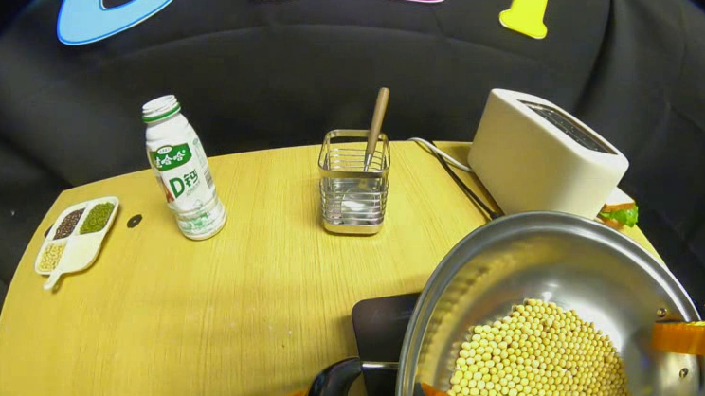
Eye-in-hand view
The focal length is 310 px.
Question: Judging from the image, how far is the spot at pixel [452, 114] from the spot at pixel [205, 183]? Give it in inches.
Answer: Approximately 21.6 inches.

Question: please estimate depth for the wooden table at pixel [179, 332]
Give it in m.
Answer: The depth is 0.245 meters.

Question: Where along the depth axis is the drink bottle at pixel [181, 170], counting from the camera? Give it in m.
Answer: Depth: 0.285 meters.

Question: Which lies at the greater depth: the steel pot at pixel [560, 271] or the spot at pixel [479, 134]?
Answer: I'd go with the spot at pixel [479, 134].

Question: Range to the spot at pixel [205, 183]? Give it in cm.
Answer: 32.0 centimeters, roughly.

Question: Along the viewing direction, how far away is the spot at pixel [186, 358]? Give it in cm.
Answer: 22.1 centimeters, roughly.

